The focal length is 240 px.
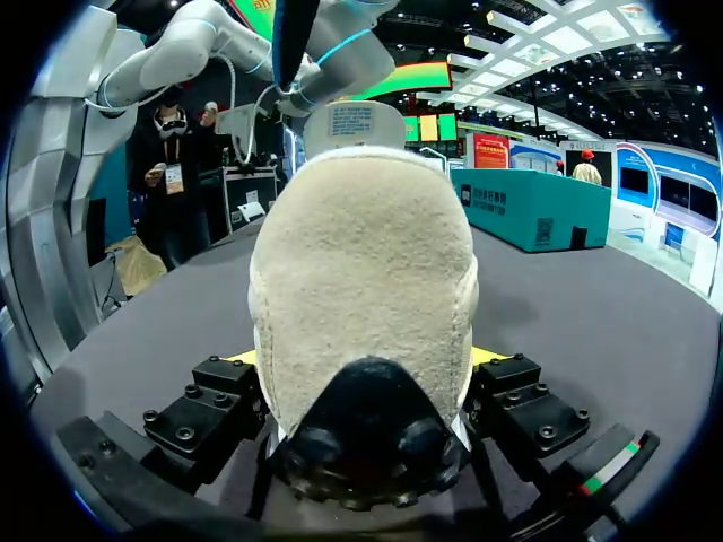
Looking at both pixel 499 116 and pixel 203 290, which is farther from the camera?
pixel 499 116

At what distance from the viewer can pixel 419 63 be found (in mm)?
5469

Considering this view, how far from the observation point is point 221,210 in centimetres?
175.3

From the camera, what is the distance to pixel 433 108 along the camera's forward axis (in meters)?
6.702

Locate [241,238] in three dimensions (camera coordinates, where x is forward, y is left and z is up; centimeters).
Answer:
(50.8, 29.4, 4.9)

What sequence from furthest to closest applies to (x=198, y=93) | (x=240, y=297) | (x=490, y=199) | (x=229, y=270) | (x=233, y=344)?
(x=198, y=93) → (x=490, y=199) → (x=229, y=270) → (x=240, y=297) → (x=233, y=344)

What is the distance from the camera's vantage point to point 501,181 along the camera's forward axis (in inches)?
15.75

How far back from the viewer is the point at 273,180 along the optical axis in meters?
2.536

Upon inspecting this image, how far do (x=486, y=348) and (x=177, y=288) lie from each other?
0.369 meters

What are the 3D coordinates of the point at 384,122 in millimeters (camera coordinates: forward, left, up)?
(155, -13, 100)

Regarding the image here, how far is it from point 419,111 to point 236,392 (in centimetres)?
846.6

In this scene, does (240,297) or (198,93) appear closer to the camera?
(240,297)

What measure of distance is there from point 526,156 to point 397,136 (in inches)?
338.21

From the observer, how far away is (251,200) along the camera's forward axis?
2123 mm

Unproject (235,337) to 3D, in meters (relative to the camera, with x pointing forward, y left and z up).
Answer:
(0.174, 0.111, -0.066)

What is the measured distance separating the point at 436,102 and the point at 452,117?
0.886 m

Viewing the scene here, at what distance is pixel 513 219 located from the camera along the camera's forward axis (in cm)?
37.7

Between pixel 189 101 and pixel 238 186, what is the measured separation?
2805mm

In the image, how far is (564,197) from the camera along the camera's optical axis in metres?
0.307

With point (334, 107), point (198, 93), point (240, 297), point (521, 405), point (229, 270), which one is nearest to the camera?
point (521, 405)

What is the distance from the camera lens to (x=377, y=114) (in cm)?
15.1

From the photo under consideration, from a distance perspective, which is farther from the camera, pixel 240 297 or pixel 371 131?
pixel 240 297

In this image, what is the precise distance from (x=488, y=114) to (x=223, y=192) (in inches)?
345.35
